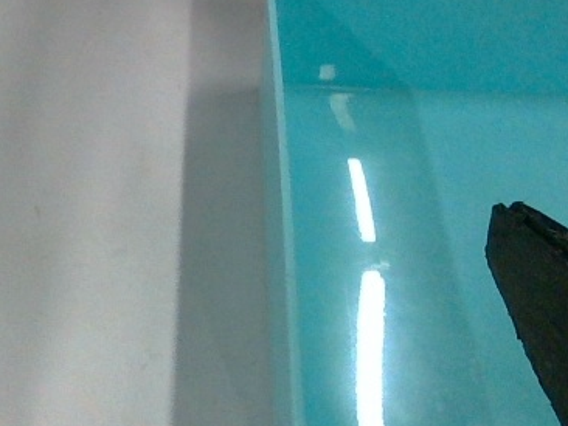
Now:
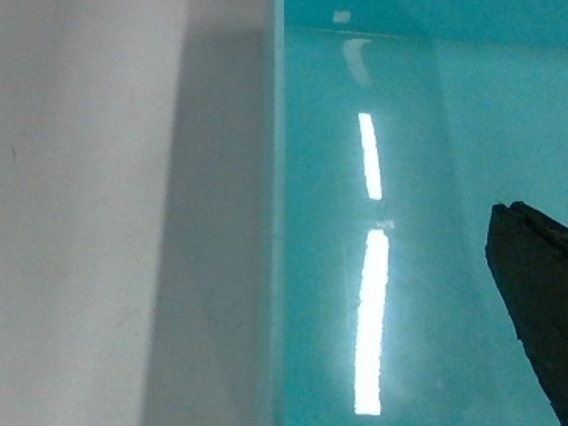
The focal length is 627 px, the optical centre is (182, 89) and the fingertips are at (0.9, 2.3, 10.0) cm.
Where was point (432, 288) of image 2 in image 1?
[426, 319]
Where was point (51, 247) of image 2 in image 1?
[74, 294]
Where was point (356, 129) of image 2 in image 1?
[346, 176]
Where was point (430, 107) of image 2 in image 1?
[414, 152]
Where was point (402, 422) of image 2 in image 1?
out of view
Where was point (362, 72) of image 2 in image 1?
[349, 122]
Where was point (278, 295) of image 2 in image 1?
[294, 329]
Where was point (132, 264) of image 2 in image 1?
[152, 309]
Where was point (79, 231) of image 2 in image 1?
[100, 279]
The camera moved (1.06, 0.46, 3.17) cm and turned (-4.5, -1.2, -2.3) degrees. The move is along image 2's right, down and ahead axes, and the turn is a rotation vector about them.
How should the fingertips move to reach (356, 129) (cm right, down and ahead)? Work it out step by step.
In image 1: (346, 176)
Lens distortion: small
Corrected for the turn = (346, 176) rotated by (4.5, 1.2, 2.3) degrees = (356, 133)
Parallax in y = 133 - 129 = 4 px, too small to triangulate
Depth by eye ≈ 31.8 cm
Right of the camera = (x - centre x) × depth / focal length = (356 - 182) × 31.8 / 627 = 8.8 cm
Down from the camera = (y - centre y) × depth / focal length = (129 - 89) × 31.8 / 627 = 2.0 cm
Offset = (right, down, depth) - fingertips = (8.8, 2.0, 31.8) - (0.9, 2.3, 10.0) = (7.9, -0.3, 21.8) cm
If I closed now, would that point be between the fingertips? no
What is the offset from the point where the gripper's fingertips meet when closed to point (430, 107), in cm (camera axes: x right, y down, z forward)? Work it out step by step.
In image 1: (414, 152)
Lens distortion: small
Corrected for the turn = (414, 152) rotated by (4.5, 1.2, 2.3) degrees = (426, 112)
Parallax in y = 112 - 107 = 5 px, too small to triangulate
Depth by eye ≈ 32.6 cm
Right of the camera = (x - centre x) × depth / focal length = (430 - 182) × 32.6 / 627 = 12.9 cm
Down from the camera = (y - centre y) × depth / focal length = (107 - 89) × 32.6 / 627 = 0.9 cm
Offset = (right, down, depth) - fingertips = (12.9, 0.9, 32.6) - (0.9, 2.3, 10.0) = (12.0, -1.4, 22.6) cm
If I closed now, would that point be between the fingertips? no
